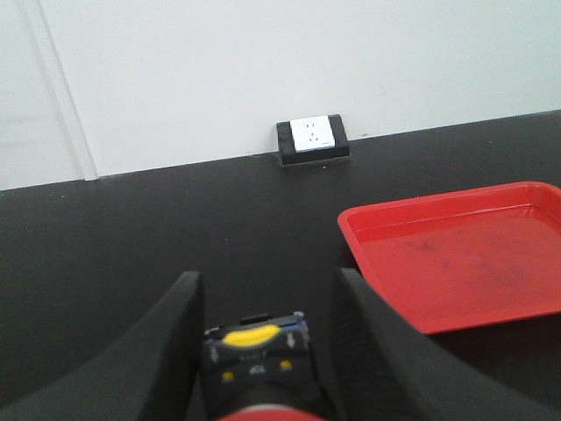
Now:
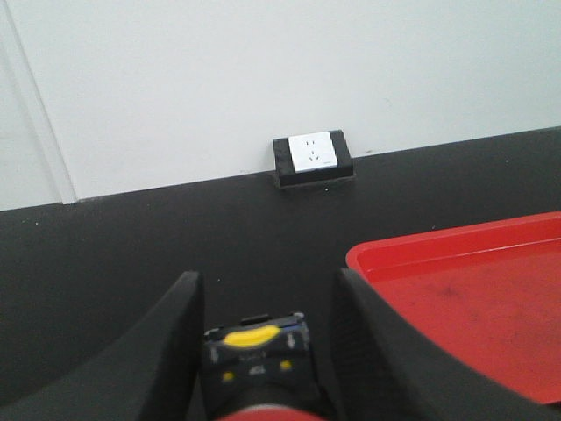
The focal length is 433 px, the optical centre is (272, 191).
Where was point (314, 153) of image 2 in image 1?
[313, 134]
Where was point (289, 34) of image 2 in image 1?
[291, 26]
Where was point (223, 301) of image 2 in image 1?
[231, 256]
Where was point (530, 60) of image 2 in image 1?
[514, 50]
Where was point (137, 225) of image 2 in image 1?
[153, 198]
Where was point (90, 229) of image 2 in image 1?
[111, 201]
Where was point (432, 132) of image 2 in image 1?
[423, 116]
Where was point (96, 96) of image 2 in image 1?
[116, 82]
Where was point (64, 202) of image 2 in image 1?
[86, 178]
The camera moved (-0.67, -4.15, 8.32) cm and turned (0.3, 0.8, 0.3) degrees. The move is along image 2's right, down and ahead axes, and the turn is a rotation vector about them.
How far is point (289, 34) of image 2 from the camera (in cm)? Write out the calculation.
Same point in image 1: (291, 26)
Lens distortion: small
Corrected for the turn = (291, 26) rotated by (-0.3, -0.8, -0.3) degrees = (284, 29)
Shift in x = 284 − 289 = -5 px, too small to triangulate
Estimated depth ≈ 81.2 cm
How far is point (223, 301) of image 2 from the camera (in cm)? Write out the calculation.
Same point in image 1: (231, 256)
Lens distortion: small
Corrected for the turn = (231, 256) rotated by (-0.3, -0.8, -0.3) degrees = (225, 259)
Shift in y = 259 − 301 = -42 px
Pixels from centre = 259 − 191 = 68 px
Depth = (focal length × move down − pixels from centre × move ahead) ÷ shift = (433 × (-4.15) − 68 × 8.32) ÷ (-42) = (-1796.95 − 565.76) ÷ (-42) = -2362.71 ÷ (-42) = 56.3 cm
